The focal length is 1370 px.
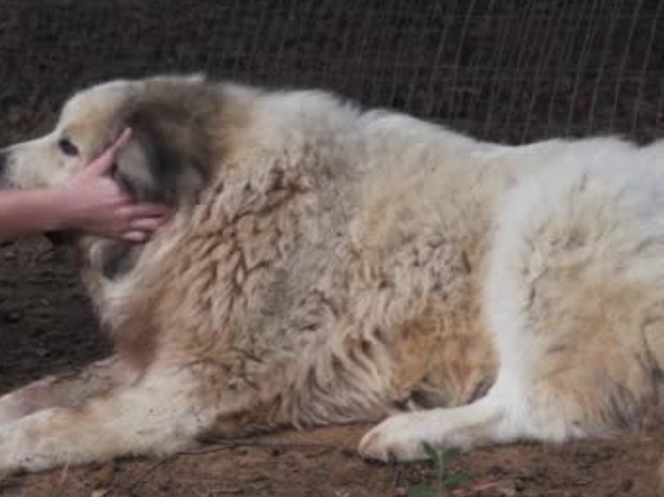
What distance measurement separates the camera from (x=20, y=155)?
378 cm

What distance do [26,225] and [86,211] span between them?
0.50 feet

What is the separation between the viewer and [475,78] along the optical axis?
635 centimetres

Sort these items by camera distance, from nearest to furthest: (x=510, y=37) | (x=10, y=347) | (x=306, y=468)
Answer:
(x=306, y=468)
(x=10, y=347)
(x=510, y=37)

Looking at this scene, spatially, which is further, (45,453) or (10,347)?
(10,347)

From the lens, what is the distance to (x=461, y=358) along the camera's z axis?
360 centimetres

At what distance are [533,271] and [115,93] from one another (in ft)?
4.07

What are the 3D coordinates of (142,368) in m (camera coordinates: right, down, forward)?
(-0.52, 0.33, 3.73)

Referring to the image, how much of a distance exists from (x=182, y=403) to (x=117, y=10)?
4.54 m

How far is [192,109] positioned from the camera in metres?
3.72

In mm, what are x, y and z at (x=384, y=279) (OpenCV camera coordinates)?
(139, 83, 3652)

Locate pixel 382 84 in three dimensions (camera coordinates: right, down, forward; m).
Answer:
(0.24, -0.79, 6.59)

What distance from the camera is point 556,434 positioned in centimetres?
335

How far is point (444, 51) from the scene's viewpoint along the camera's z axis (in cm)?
653

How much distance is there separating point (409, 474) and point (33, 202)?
1.11 metres

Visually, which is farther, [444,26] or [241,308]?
[444,26]

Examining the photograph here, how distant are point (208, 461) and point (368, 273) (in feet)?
2.19

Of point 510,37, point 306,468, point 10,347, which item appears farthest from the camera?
point 510,37

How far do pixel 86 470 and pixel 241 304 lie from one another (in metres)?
0.60

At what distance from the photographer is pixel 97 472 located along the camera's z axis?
335 centimetres

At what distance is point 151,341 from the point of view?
12.1ft

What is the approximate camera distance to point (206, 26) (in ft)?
23.5

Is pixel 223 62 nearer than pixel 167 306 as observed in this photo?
No
